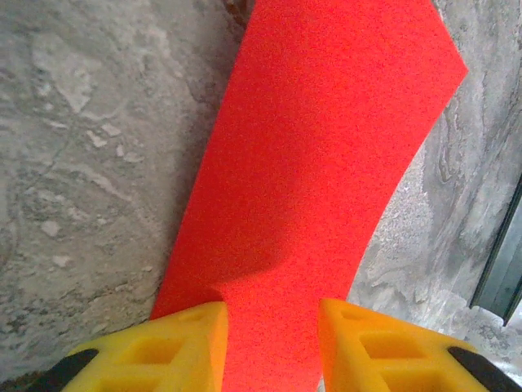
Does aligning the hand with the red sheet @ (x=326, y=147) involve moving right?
yes
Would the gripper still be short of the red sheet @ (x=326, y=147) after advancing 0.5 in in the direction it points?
yes
